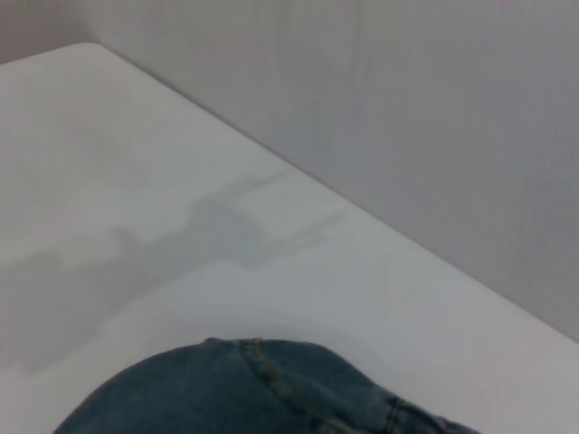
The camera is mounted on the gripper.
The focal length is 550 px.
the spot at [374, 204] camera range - 425 millimetres
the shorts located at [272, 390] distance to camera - 272 millimetres
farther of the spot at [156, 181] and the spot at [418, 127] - The spot at [156, 181]
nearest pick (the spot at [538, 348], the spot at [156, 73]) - The spot at [538, 348]
